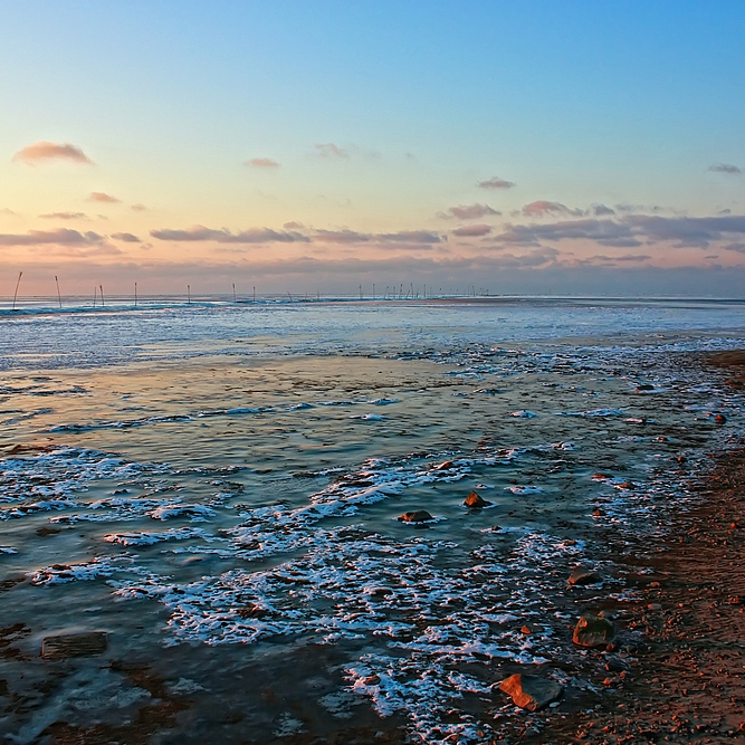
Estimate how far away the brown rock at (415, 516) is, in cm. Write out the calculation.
Edges: (397, 519), (431, 515)
Real size ≈ 37.7 cm
Apparent size = √((431 − 397)² + (519 − 515)²) = 34 px
Focal length ≈ 700 px
Depth = focal length × real size ÷ apparent size = 700 × 37.7 ÷ 34 = 776.2 cm
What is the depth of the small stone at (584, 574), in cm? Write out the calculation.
Edges: (568, 577), (602, 577)
Real size ≈ 29.3 cm
Apparent size = 602 − 568 = 34 px
Depth = focal length × real size ÷ apparent size = 700 × 29.3 ÷ 34 = 603.2 cm
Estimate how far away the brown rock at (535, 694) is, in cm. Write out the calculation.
Edges: (500, 682), (557, 697)
Real size ≈ 36.2 cm
Apparent size = √((557 − 500)² + (697 − 682)²) = 59 px
Depth = focal length × real size ÷ apparent size = 700 × 36.2 ÷ 59 = 429.5 cm
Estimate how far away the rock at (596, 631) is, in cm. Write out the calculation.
Edges: (573, 632), (615, 632)
Real size ≈ 29.5 cm
Apparent size = 615 − 573 = 42 px
Depth = focal length × real size ÷ apparent size = 700 × 29.5 ÷ 42 = 491.7 cm
